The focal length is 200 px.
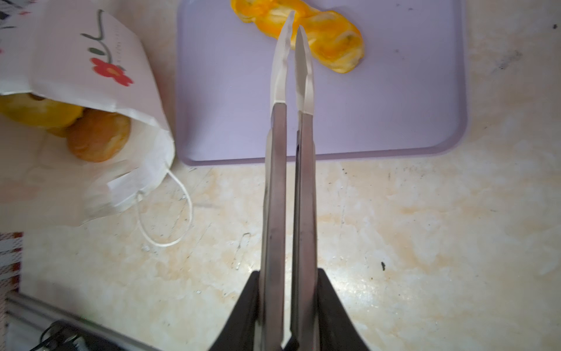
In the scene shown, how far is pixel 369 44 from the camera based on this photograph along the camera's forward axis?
0.236 metres

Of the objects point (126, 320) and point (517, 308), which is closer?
point (517, 308)

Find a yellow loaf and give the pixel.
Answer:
[39, 112]

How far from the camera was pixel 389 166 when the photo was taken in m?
0.228

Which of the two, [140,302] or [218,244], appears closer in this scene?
[218,244]

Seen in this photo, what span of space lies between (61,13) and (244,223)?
0.323m

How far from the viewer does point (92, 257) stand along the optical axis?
1.287 ft

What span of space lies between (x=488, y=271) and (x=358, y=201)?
0.450ft

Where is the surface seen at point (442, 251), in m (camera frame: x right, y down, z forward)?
(0.169, 0.080, 0.210)

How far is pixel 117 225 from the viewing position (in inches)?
14.65

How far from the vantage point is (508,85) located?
0.196 metres

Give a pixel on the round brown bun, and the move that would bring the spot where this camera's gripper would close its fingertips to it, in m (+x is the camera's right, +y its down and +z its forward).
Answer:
[98, 134], offset (-0.300, -0.106, 0.223)

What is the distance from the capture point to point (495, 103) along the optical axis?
0.199m

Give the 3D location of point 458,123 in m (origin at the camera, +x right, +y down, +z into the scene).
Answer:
(0.182, -0.047, 0.206)

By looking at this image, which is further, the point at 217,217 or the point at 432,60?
the point at 217,217

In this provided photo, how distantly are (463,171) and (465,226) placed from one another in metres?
0.054

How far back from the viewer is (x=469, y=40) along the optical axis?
0.680ft

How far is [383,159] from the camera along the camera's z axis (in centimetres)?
22.9

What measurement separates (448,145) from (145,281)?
0.485m
